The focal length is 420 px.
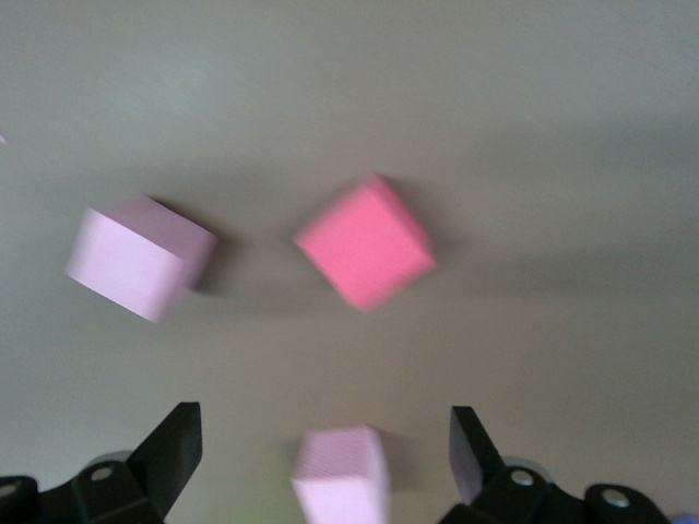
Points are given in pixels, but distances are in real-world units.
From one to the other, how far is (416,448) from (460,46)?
0.34 meters

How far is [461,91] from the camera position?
28.5 centimetres

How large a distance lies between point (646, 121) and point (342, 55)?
0.680ft

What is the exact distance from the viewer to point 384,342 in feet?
1.18

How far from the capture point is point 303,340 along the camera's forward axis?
0.37m

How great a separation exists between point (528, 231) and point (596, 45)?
126 mm

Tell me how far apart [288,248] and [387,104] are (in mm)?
132

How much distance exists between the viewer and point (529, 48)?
0.890 feet

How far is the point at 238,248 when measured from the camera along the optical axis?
34.5 cm

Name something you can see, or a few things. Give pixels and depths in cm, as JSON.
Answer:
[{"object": "red block", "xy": [366, 243], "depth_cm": 26.8}]

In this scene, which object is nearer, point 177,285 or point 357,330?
point 177,285

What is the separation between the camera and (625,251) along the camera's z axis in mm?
309

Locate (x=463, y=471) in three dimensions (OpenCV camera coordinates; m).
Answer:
(0.035, 0.064, 0.132)

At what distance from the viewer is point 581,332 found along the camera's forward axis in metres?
0.34

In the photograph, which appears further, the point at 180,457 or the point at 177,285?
the point at 177,285

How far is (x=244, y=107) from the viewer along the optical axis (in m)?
0.30

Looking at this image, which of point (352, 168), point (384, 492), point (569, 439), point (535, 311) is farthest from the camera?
point (384, 492)

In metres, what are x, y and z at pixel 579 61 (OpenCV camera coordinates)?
(0.146, -0.132, 0.271)
